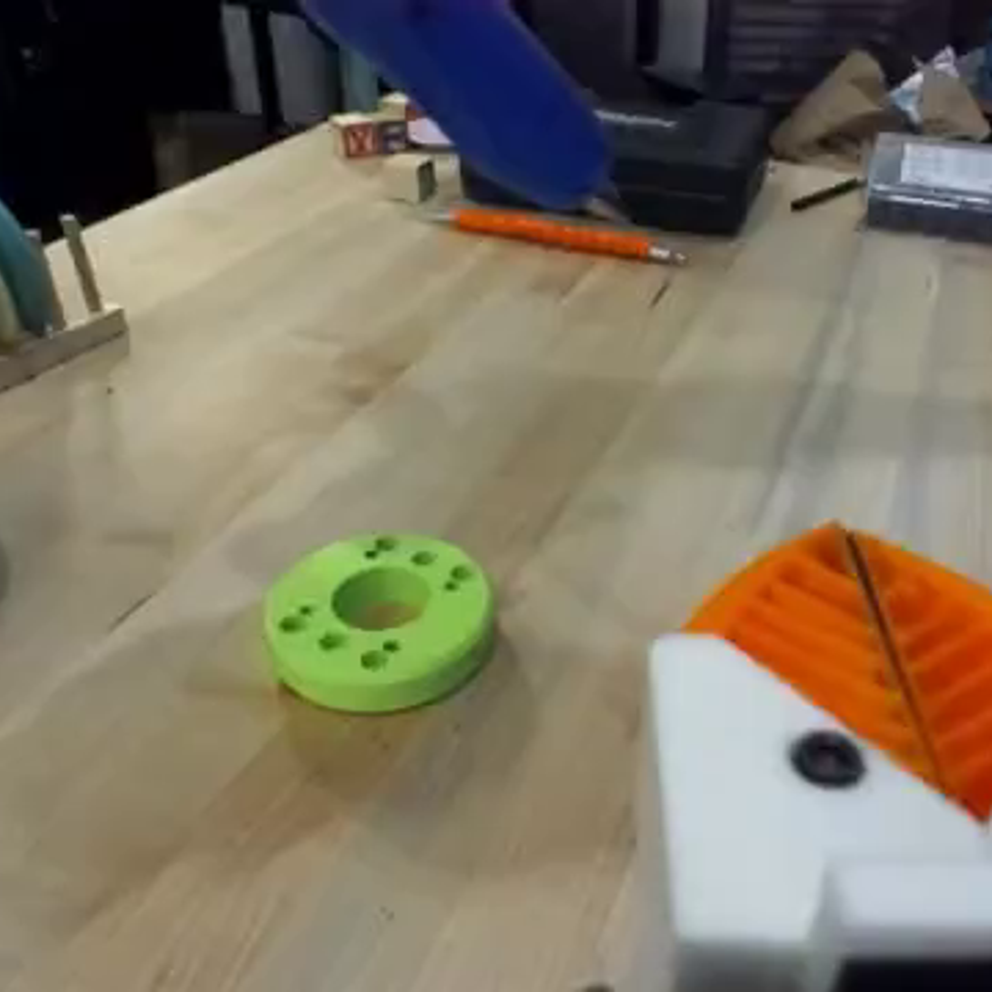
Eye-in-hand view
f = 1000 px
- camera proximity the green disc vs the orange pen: The green disc.
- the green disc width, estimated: 85mm.
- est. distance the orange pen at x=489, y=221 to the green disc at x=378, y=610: 432mm.
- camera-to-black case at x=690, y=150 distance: 776mm.
